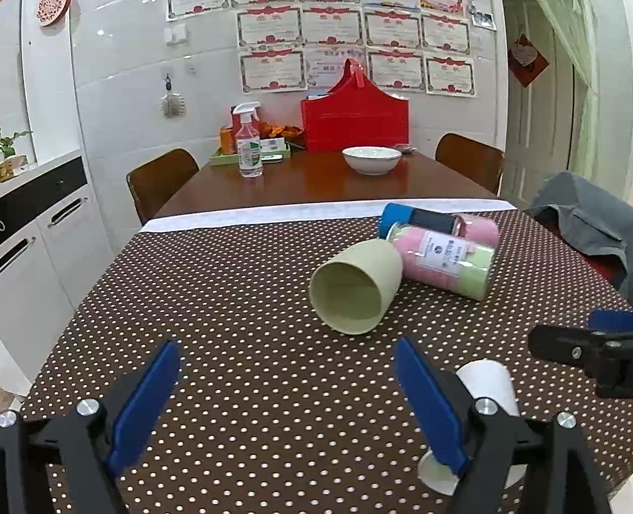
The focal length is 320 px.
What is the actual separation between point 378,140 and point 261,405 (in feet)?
3.669

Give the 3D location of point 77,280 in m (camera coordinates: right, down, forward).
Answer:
(-1.067, 0.107, 1.115)

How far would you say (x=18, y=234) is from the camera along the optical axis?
2.464 ft

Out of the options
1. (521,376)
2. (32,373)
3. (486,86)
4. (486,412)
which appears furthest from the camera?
(486,86)

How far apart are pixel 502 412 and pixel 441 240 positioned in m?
0.303

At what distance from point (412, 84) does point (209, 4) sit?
0.961m

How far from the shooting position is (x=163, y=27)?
0.977 meters

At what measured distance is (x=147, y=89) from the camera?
1.107 metres

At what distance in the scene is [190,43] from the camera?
1.037 metres

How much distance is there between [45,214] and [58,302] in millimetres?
372

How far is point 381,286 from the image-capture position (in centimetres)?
28.2

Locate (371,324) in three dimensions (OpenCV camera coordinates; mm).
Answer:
(54, 66, 303)

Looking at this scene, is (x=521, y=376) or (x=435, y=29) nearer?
(x=521, y=376)

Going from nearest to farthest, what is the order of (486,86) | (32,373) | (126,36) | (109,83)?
(32,373) < (126,36) < (109,83) < (486,86)

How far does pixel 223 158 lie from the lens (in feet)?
3.438

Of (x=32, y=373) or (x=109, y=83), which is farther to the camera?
(x=109, y=83)

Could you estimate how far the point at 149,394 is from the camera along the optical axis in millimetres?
80

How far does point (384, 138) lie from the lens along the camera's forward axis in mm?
1156

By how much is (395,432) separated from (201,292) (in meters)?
0.287

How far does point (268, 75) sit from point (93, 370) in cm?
126.9

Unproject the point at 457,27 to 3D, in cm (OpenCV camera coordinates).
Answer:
(70.1, -107.8, 109.3)

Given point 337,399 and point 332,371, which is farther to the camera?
point 332,371

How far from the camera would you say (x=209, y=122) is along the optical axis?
122.7cm
